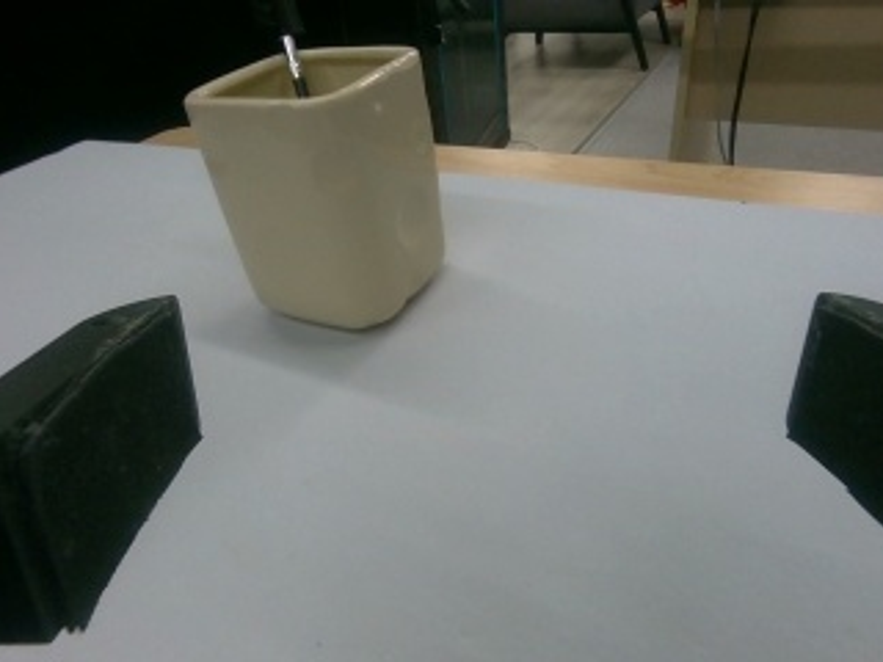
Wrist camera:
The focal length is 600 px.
> For a two-finger grasp, how wide is the cup at column 324, row 180? Write numbers in words.
ten centimetres
> Report the depth value at the stick at column 293, row 64. Write numbers in words.
twenty-eight centimetres
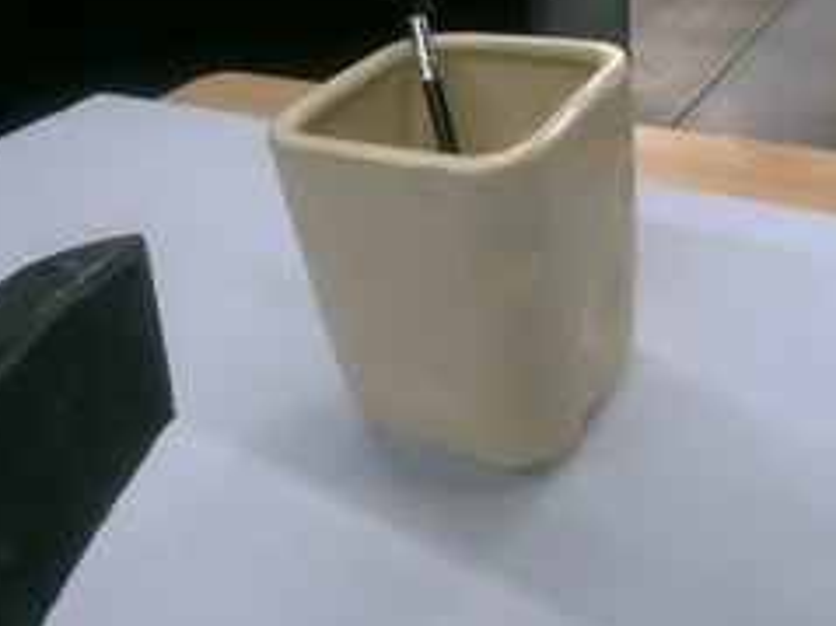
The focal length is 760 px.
> For a two-finger grasp, how wide is the cream square cup at column 463, row 250? Write numbers in words.
ten centimetres
> Report the depth value at the cream square cup at column 463, row 250. Write numbers in words.
eighteen centimetres
